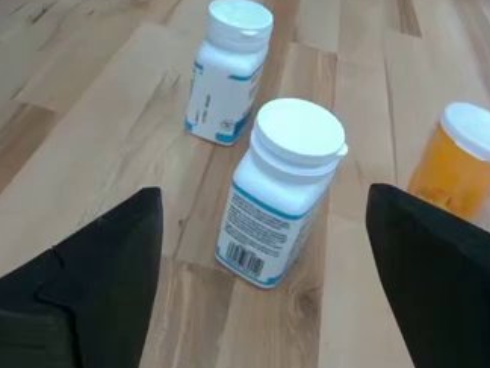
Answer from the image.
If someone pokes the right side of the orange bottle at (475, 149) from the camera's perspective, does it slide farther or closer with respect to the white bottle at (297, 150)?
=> closer
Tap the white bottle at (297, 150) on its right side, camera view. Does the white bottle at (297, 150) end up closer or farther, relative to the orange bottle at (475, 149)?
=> farther
